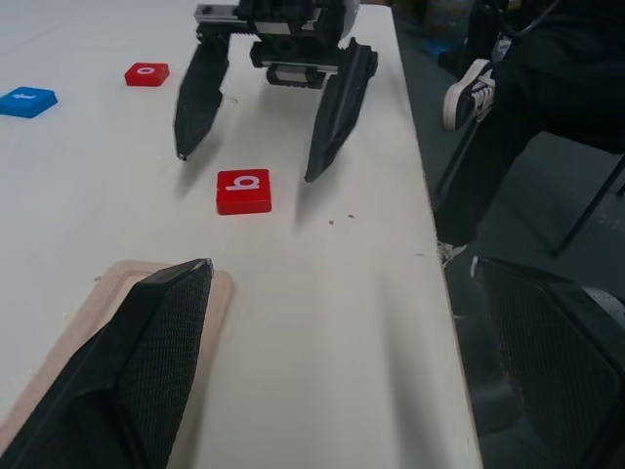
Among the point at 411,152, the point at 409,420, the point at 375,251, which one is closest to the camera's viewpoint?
the point at 409,420

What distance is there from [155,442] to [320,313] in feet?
0.394

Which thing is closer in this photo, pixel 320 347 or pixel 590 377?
pixel 590 377

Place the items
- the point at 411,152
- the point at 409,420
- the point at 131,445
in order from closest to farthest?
the point at 131,445, the point at 409,420, the point at 411,152

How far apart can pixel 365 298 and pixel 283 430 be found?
0.073 m

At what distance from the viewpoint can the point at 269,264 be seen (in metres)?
0.203

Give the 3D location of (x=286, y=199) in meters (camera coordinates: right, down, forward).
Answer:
(-0.018, -0.019, 0.239)

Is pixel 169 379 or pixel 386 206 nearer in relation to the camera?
pixel 169 379

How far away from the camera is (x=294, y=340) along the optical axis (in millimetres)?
171

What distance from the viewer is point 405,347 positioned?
6.81 inches

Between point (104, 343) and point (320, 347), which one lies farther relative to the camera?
point (320, 347)

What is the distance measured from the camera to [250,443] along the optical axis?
140 millimetres

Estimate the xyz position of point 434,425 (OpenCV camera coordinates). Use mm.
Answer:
(46, 75, 150)

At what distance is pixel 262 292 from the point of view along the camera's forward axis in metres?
0.189

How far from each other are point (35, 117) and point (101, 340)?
0.314 m

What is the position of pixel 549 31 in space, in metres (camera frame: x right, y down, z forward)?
(0.526, -0.450, 0.884)

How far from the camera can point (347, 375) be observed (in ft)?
0.530

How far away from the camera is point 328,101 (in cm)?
20.7

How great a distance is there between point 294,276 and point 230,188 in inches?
2.83

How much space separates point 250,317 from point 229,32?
156mm

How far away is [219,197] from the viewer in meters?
0.226

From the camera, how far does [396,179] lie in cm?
26.1

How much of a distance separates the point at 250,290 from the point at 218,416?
60 millimetres
